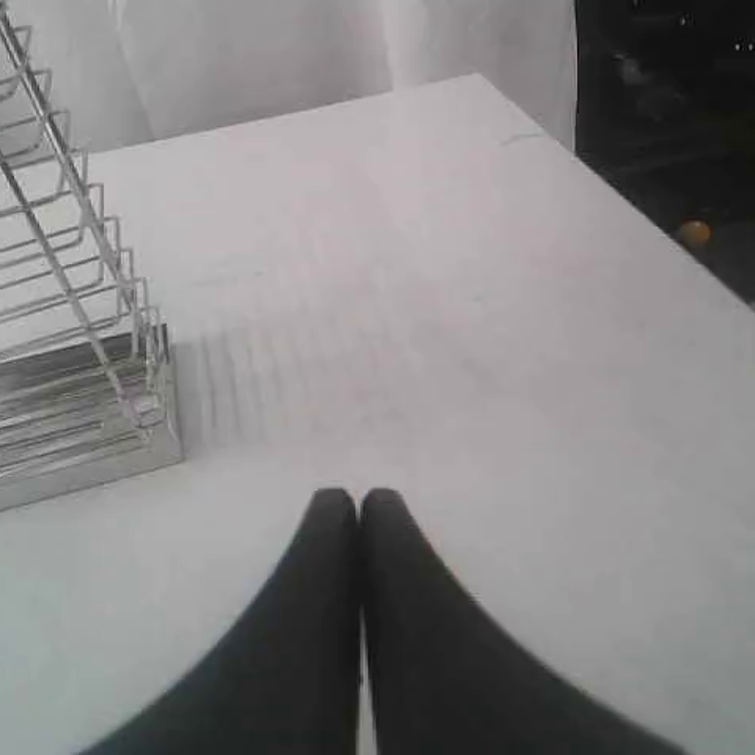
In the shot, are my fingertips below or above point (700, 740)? Above.
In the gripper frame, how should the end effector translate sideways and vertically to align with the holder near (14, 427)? Left: 16.9 centimeters, down: 11.1 centimeters.
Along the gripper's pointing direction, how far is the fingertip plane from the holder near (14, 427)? 26.7 centimeters.
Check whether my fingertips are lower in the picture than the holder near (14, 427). Yes.
